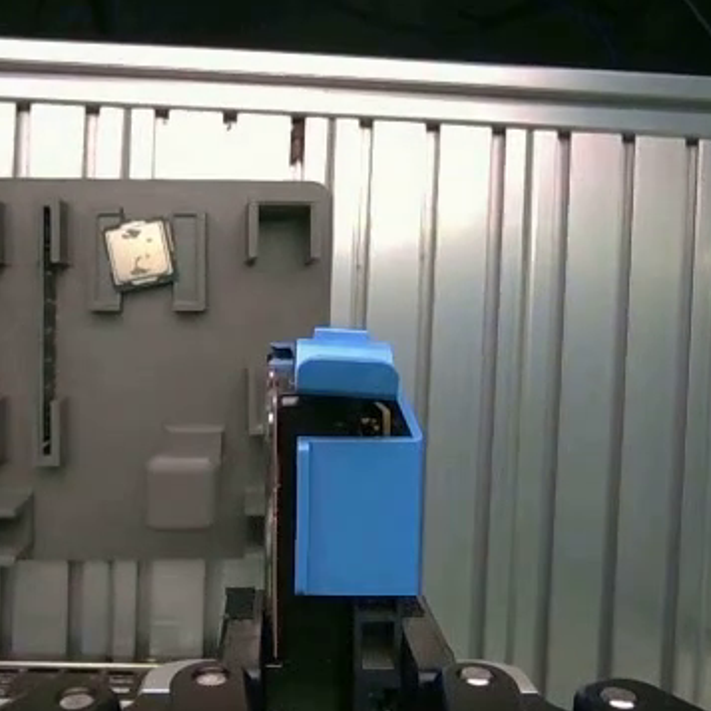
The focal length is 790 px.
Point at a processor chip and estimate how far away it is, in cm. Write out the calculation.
Location: (138, 247)
Endpoints: (135, 221), (144, 286)
Span in pixels = √((144 − 135)² + (286 − 221)²) = 66 px
True span ≈ 3.6 cm
Depth = focal length × true span / span in pixels = 790 × 3.6 / 66 = 43.1 cm
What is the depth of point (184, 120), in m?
0.455
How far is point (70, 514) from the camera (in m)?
0.446
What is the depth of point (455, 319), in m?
0.464
